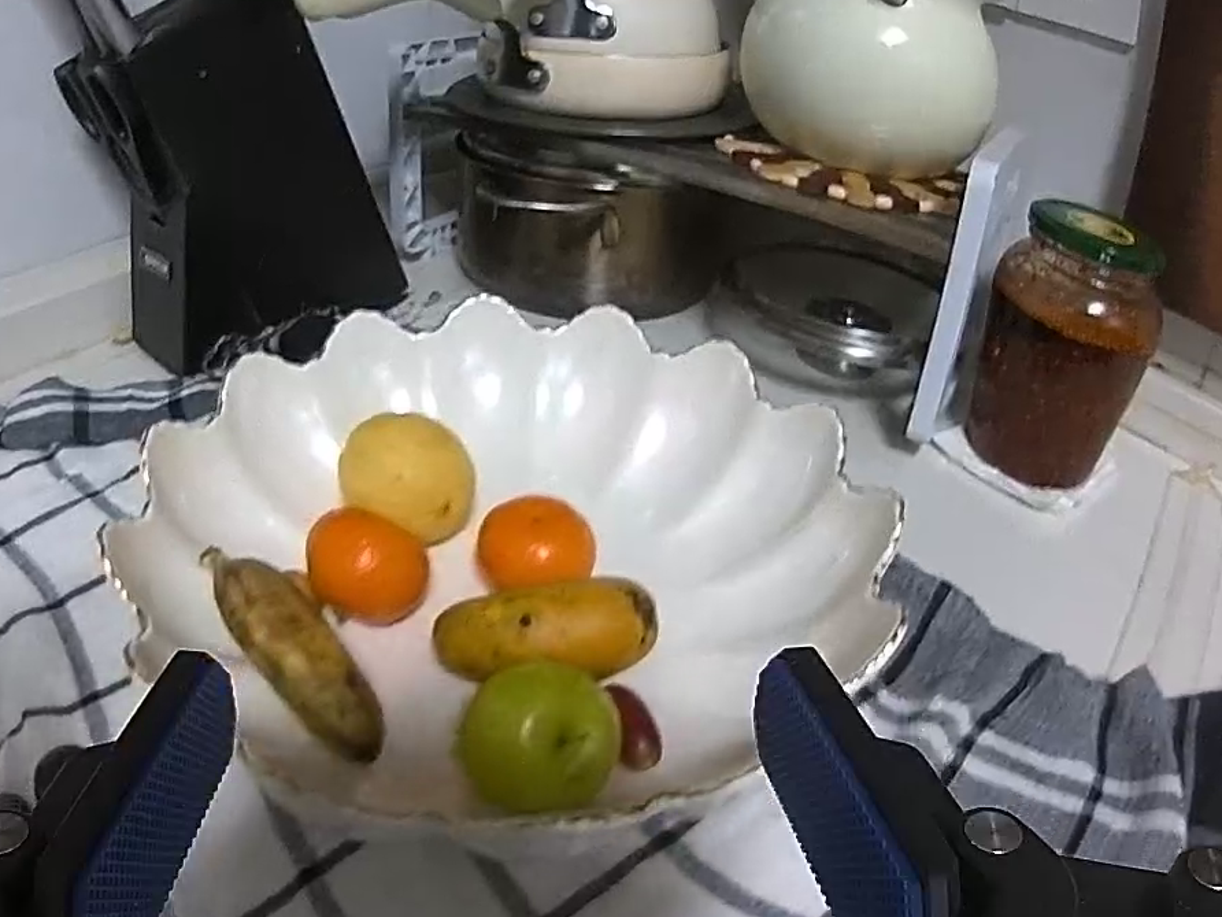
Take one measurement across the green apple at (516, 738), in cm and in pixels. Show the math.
Real span ≈ 4.9 cm
Endpoints: (456, 738), (621, 738)
Span in pixels = 621 - 456 = 165 px
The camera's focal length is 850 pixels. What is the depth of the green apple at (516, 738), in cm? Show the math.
Distance = focal length · real span / span in pixels = 850 · 4.9 / 165 = 25.2 cm
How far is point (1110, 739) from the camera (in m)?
0.261
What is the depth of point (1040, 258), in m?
0.371
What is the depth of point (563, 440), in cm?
40.7
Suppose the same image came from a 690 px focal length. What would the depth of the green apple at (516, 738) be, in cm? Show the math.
Distance = focal length · real span / span in pixels = 690 · 4.9 / 165 = 20.5 cm
